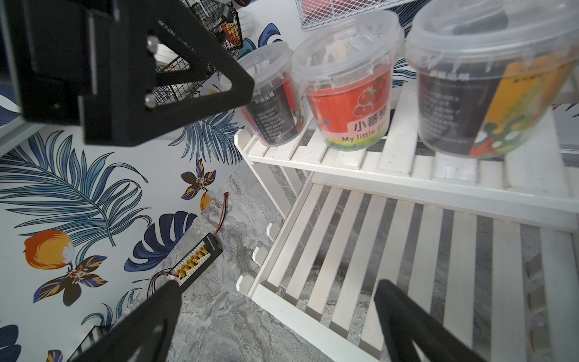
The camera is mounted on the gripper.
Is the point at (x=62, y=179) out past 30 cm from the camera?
Yes.
